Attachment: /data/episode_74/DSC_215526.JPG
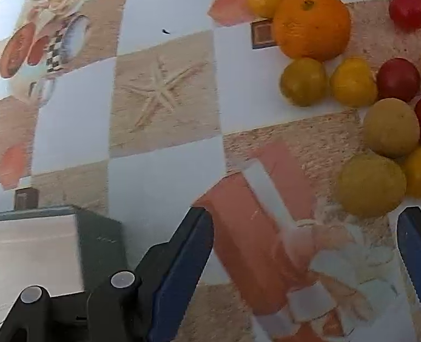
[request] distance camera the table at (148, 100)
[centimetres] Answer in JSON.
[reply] {"result_cm": 17.6}
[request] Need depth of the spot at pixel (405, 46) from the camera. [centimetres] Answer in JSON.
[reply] {"result_cm": 14.1}
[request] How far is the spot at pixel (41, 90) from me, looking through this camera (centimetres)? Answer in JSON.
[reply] {"result_cm": 20.8}
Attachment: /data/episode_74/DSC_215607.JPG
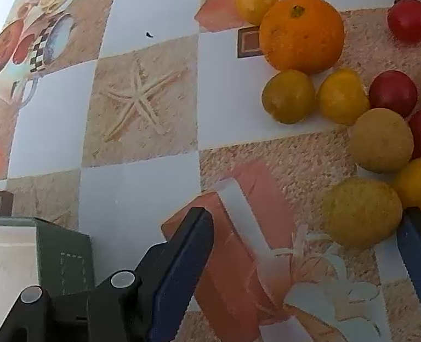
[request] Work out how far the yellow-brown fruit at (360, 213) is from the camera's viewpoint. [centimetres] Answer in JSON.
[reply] {"result_cm": 10.0}
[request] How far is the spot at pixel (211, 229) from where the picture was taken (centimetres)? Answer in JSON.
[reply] {"result_cm": 12.3}
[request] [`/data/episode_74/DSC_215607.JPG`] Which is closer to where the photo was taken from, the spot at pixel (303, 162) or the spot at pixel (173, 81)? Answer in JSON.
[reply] {"result": "spot at pixel (303, 162)"}
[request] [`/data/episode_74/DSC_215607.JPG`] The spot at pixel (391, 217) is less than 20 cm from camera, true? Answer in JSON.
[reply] {"result": true}
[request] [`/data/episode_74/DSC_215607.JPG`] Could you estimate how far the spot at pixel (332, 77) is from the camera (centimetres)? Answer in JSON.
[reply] {"result_cm": 11.9}
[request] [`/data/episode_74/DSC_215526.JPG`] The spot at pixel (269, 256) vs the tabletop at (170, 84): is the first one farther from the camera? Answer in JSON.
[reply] {"result": false}
